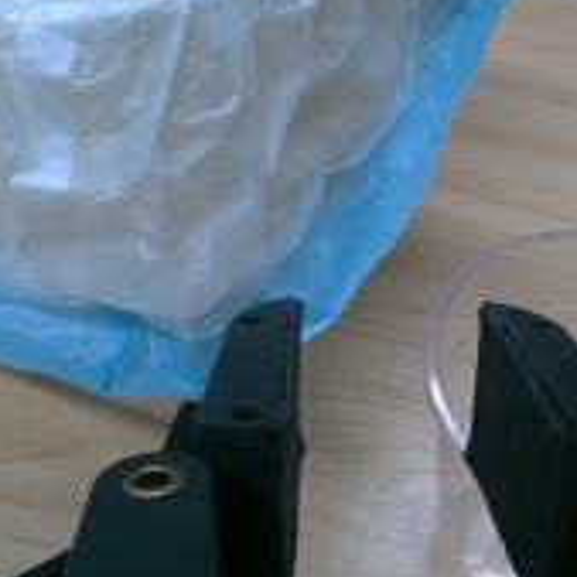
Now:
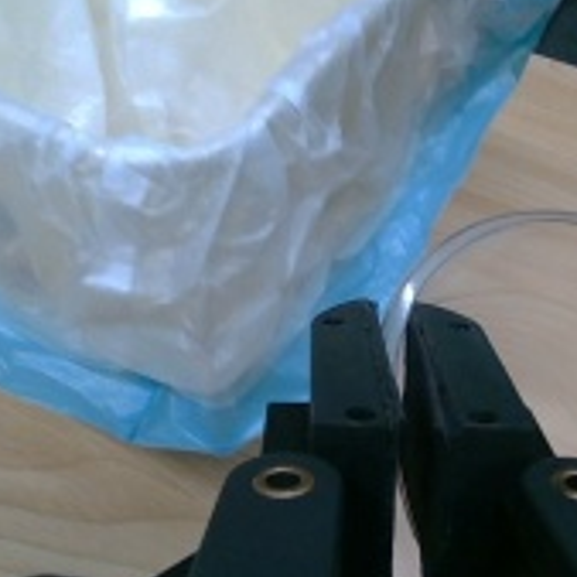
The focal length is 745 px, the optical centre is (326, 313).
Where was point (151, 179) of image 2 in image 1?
[79, 41]
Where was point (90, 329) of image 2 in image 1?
[38, 255]
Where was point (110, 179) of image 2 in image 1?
[27, 45]
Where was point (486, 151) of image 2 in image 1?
[500, 84]
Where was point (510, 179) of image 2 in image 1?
[530, 108]
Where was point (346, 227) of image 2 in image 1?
[342, 134]
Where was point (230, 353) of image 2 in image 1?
[207, 265]
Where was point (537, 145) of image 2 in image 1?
[556, 71]
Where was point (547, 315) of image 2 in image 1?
out of view
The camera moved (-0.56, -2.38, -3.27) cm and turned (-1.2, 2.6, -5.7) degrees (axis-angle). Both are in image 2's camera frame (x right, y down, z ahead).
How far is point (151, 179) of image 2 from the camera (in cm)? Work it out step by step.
Match in image 1: (79, 41)
Lens distortion: small
Without the rotation = (79, 41) rotated by (1.2, -2.6, 5.7) degrees = (69, -7)
Disparity in y = -7 - 179 = -186 px
Pixels from centre = -7 - 313 = -320 px
Depth = (focal length * move down - pixels from centre * move ahead) / disparity = (745 * (-2.38) - (-320) * (-3.27)) / (-186) = (-1773.1 - 1046.4) / (-186) = -2819.5 / (-186) = 15.2 cm
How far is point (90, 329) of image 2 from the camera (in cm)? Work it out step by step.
Match in image 1: (38, 255)
Lens distortion: small
Without the rotation = (38, 255) rotated by (1.2, -2.6, 5.7) degrees = (6, 207)
Disparity in y = 207 - 329 = -122 px
Pixels from centre = 207 - 313 = -106 px
Depth = (focal length * move down - pixels from centre * move ahead) / disparity = (745 * (-2.38) - (-106) * (-3.27)) / (-122) = (-1773.1 - 346.62) / (-122) = -2119.72 / (-122) = 17.4 cm
